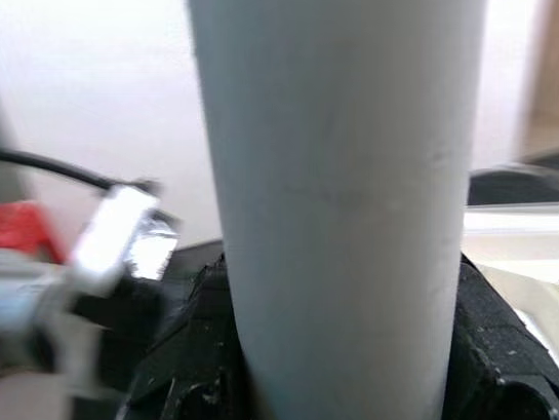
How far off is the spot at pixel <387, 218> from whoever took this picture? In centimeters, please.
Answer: 5.2 cm
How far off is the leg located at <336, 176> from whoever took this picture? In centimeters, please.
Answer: 5.2 cm
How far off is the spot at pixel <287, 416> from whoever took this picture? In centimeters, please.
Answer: 6.2 cm
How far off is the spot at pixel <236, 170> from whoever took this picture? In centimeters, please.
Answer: 5.6 cm
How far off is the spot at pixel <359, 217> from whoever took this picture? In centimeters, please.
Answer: 5.2 cm
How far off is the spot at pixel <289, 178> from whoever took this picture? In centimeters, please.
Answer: 5.3 cm
